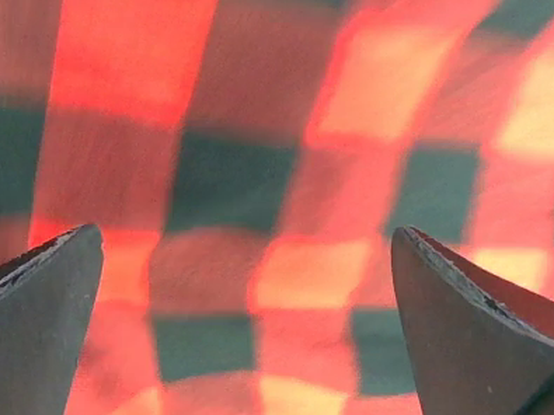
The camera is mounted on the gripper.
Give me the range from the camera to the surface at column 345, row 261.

About 224 millimetres

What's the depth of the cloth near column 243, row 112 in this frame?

About 183 millimetres

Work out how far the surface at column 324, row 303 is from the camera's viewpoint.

About 231 millimetres

